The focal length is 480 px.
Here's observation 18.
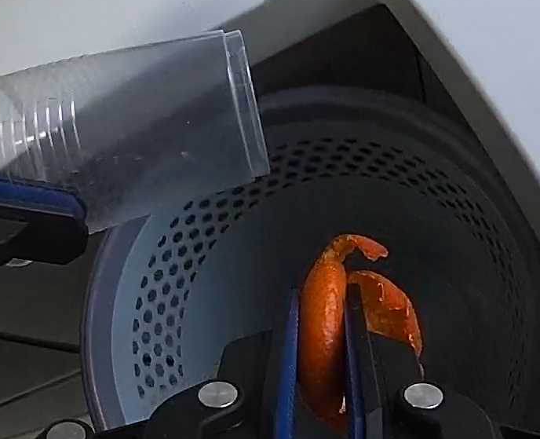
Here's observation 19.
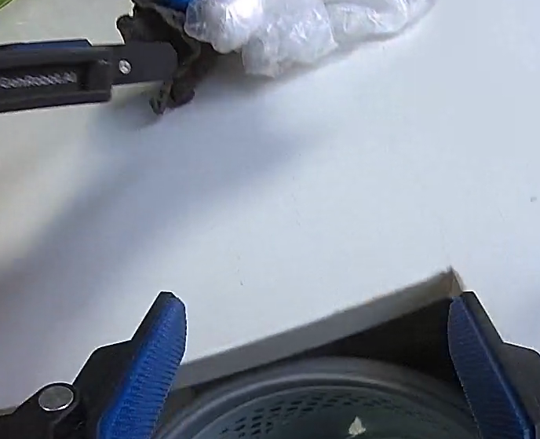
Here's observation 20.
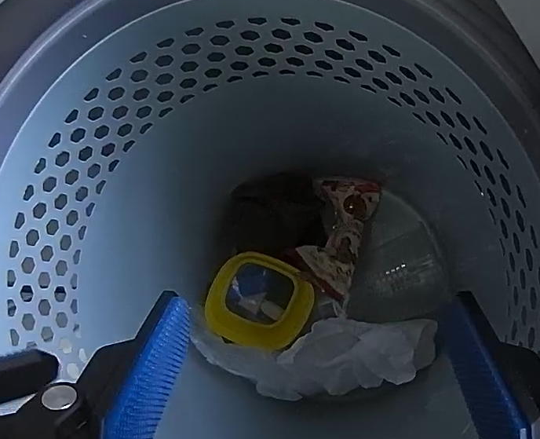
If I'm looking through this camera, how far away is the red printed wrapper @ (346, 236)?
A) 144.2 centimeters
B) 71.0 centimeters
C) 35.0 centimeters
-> C
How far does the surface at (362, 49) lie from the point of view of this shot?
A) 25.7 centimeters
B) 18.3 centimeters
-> B
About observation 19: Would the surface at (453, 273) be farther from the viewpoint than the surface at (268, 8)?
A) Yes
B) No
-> B
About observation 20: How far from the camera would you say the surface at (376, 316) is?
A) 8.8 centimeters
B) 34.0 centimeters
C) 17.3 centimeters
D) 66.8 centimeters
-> B
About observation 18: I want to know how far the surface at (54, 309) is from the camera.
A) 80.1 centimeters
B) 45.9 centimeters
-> B
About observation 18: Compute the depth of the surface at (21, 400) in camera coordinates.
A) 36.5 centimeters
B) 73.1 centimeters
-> B
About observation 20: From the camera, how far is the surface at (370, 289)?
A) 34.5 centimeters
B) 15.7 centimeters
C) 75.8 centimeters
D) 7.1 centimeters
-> A
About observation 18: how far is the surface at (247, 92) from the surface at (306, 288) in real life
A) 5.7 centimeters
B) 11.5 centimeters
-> A
